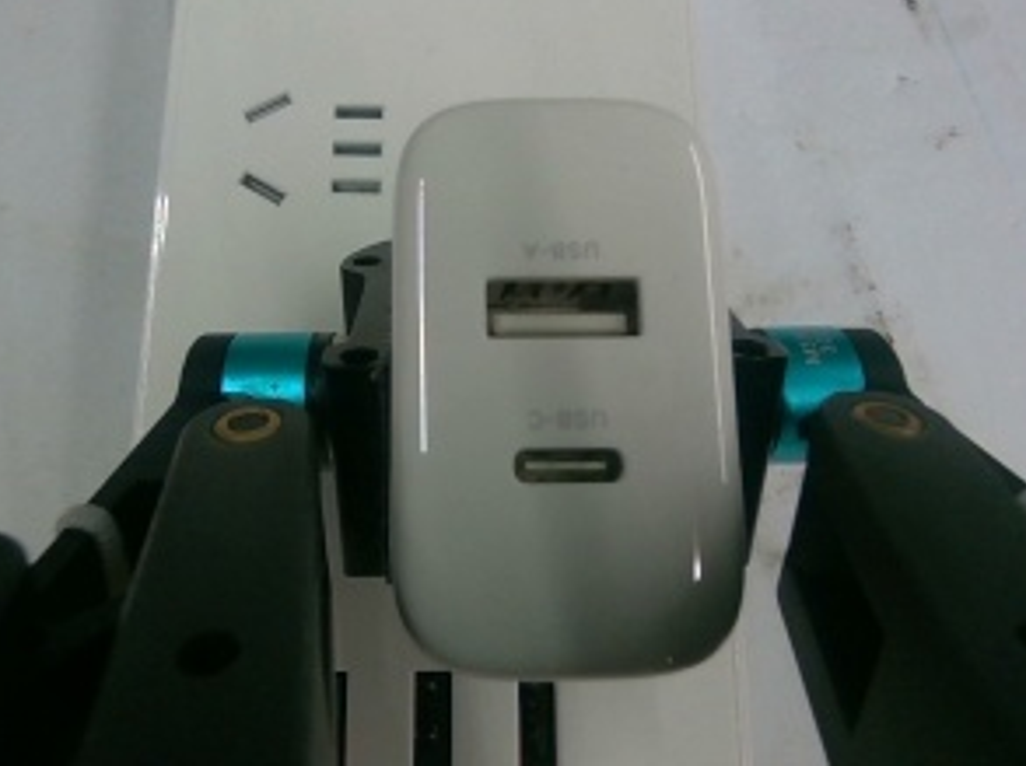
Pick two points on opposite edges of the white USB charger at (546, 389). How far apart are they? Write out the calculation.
True size ≈ 2.9 cm
Edges: (390, 389), (733, 389)
Apparent size = 733 − 390 = 343 px
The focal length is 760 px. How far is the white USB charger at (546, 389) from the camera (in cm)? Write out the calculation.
Depth = focal length × true size / apparent size = 760 × 2.9 / 343 = 6.4 cm
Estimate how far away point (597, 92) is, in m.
0.12
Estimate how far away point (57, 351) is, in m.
0.14
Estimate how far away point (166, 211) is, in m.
0.12
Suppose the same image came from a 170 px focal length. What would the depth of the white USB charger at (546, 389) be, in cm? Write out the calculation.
Depth = focal length × true size / apparent size = 170 × 2.9 / 343 = 1.4 cm
